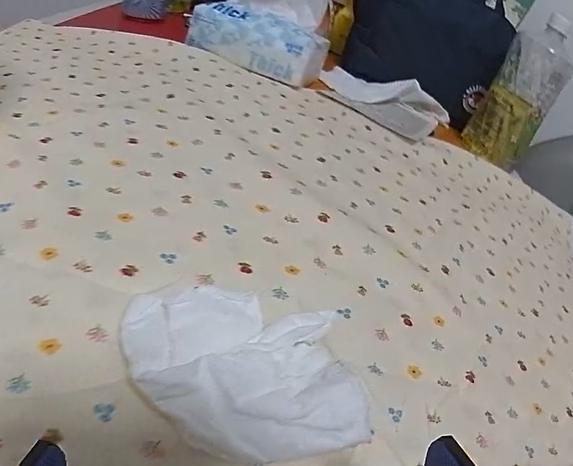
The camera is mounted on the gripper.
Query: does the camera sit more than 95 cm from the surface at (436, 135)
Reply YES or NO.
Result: NO
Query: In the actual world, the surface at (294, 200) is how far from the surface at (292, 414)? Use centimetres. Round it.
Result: approx. 16 cm
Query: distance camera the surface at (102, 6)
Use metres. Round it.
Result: approx. 0.58 m
